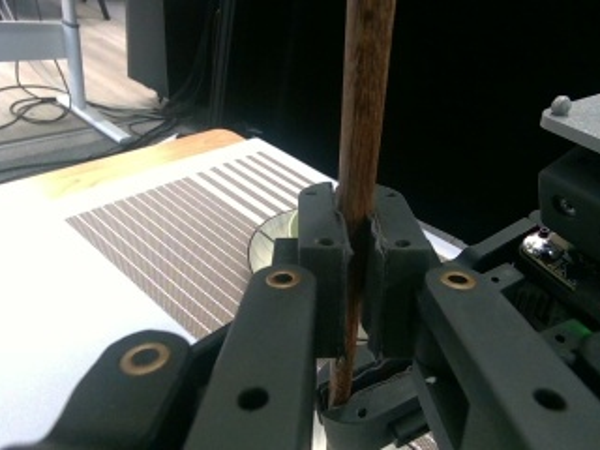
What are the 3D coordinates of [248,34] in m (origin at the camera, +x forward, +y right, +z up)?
(1.506, -0.188, 0.703)

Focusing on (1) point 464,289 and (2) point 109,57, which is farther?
(2) point 109,57

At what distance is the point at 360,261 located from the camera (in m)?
0.098

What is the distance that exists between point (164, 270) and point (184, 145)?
0.961 feet

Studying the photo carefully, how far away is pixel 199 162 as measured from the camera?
0.547 meters

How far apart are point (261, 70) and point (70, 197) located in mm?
1328

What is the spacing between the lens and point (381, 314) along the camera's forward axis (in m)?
0.087

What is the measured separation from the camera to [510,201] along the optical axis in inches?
45.42

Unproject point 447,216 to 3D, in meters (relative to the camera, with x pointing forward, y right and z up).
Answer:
(1.306, 0.482, 0.028)

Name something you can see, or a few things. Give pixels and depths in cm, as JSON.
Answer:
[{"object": "chopstick", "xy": [364, 113], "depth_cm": 8.5}]

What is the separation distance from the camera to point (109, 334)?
0.316 metres

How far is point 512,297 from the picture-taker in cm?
15.3

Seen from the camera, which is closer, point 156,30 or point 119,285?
point 119,285

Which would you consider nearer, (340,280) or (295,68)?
(340,280)

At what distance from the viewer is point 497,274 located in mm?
152

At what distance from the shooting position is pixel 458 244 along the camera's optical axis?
530mm

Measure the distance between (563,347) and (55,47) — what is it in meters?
2.135

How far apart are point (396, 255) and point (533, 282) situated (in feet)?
0.321
